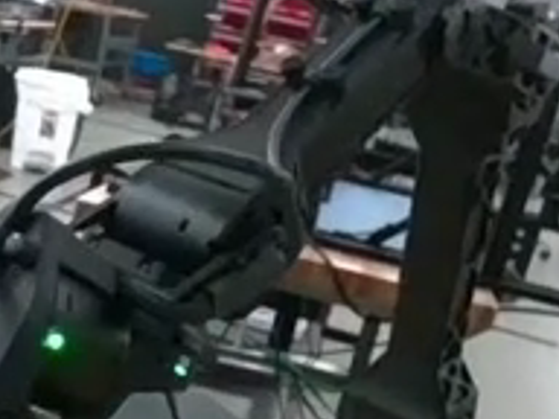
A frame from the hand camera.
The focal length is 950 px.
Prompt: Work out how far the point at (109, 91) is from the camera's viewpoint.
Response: Somewhere near 5.73 meters.

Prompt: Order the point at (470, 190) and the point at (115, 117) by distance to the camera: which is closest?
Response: The point at (470, 190) is closer.

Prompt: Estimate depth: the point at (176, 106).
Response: The camera is 5.65 meters from the point at (176, 106).

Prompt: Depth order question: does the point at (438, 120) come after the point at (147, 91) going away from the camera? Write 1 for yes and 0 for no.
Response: 0

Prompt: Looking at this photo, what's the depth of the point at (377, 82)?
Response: Around 0.49 meters.

